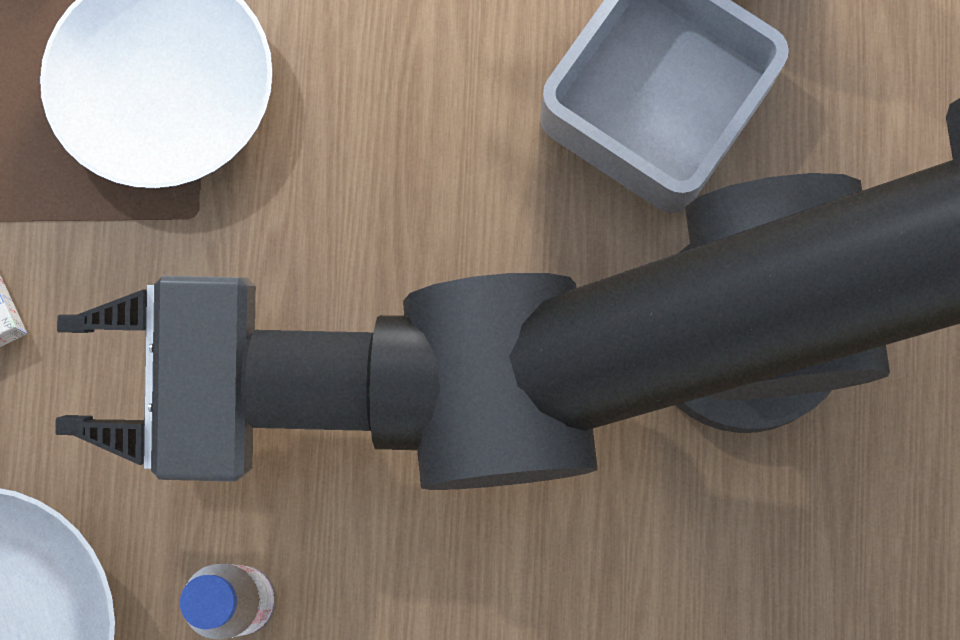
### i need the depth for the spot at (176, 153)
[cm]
The camera is separated from the spot at (176, 153) by 101.8 cm.

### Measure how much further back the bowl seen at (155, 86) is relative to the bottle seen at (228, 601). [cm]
Subtracting the depth of the bottle seen at (228, 601) from that of the bowl seen at (155, 86) gives 18.3 cm.

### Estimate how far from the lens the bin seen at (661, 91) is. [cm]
As far as I can tell, the bin seen at (661, 91) is 102.9 cm from the camera.

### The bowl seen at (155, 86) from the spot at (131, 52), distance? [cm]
The estimated distance from the spot at (131, 52) to the bowl seen at (155, 86) is 3.0 cm.

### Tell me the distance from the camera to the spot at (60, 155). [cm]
The spot at (60, 155) sits 102.4 cm from the camera.

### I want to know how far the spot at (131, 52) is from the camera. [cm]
The range from the camera to the spot at (131, 52) is 103.2 cm.

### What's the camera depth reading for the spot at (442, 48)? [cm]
The spot at (442, 48) lies at roughly 103.8 cm from the camera.

